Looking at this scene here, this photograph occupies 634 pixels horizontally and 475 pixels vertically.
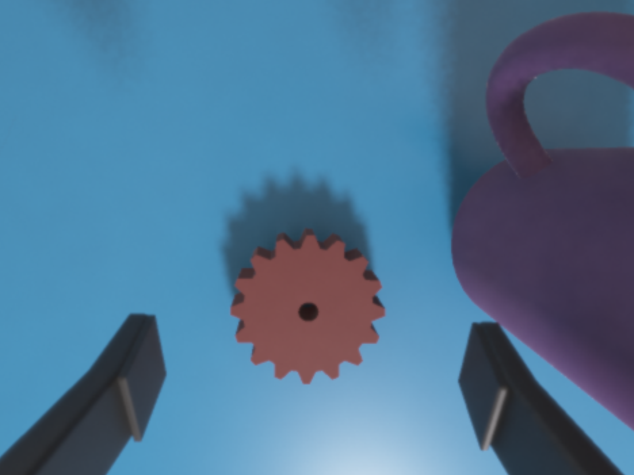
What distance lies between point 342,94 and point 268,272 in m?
0.065

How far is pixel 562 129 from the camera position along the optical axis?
16.6 centimetres

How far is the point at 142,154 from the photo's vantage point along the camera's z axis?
0.521 feet

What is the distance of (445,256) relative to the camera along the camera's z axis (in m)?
0.172

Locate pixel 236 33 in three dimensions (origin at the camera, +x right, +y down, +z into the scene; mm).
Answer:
(-26, -66, 154)

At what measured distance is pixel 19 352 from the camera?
16.8 cm

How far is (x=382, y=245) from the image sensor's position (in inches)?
6.67

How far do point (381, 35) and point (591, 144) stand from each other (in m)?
0.083

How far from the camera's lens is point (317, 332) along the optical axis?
15.8 centimetres

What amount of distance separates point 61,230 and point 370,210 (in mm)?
107

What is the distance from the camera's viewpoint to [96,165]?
0.158 meters

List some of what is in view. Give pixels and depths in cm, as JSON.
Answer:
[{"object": "gear", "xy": [310, 326], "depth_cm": 15.7}, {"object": "mug", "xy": [572, 222], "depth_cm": 10.5}]

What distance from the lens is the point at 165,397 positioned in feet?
0.571

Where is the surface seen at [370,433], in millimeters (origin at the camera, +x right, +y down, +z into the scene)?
(21, 76, 182)

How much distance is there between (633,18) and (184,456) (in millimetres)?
187
